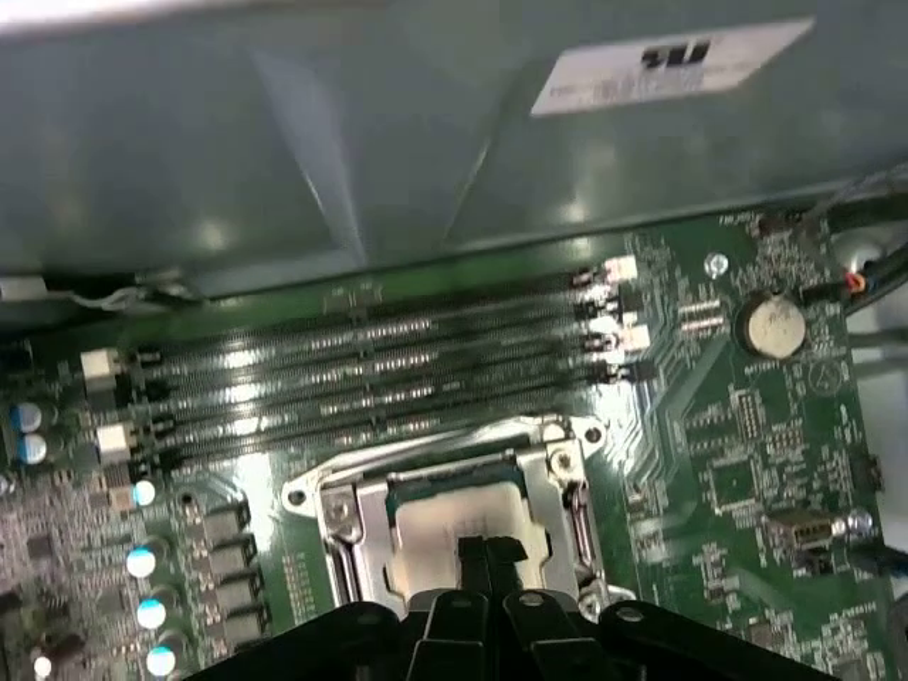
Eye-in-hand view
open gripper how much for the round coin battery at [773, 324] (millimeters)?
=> 23 millimeters.
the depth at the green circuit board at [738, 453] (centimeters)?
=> 18.6 centimeters.
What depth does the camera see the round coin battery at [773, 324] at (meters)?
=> 0.181 meters.
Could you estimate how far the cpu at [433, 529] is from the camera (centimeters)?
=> 16.7 centimeters.
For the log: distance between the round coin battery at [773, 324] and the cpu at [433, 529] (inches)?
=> 5.0 inches.
